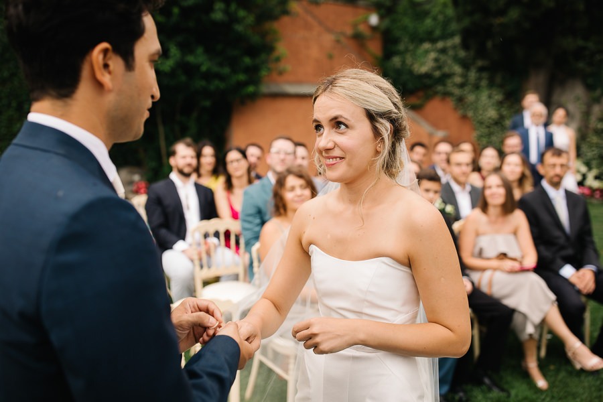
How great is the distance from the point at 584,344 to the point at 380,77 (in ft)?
12.2

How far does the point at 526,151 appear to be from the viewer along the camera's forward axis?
25.0ft

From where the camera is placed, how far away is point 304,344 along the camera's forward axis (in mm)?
1480

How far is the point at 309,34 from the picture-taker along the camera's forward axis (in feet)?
46.0

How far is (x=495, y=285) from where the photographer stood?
390 cm

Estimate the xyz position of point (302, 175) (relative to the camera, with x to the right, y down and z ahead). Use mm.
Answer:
(10, -238, 4008)

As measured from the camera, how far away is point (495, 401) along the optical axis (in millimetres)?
3443

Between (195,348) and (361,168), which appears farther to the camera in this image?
(195,348)

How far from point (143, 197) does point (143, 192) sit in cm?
336

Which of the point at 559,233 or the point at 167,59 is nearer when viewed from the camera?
the point at 559,233

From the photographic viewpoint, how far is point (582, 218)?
439 centimetres

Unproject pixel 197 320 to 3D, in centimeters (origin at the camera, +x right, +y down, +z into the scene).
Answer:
(-36, 41, 146)

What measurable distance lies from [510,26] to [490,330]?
407 inches

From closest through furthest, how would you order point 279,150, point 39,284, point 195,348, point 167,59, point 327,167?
point 39,284, point 327,167, point 195,348, point 279,150, point 167,59

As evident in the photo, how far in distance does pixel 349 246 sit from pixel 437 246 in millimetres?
362

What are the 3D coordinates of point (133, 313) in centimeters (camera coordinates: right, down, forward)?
(-33, 22, 83)

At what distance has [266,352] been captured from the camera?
250 cm

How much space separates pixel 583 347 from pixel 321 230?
334 cm

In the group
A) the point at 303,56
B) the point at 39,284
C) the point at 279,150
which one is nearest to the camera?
the point at 39,284

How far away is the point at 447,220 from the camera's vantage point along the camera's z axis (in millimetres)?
3393

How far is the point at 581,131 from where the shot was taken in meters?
12.5

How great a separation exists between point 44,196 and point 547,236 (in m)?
4.66

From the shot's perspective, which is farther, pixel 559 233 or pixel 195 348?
pixel 559 233
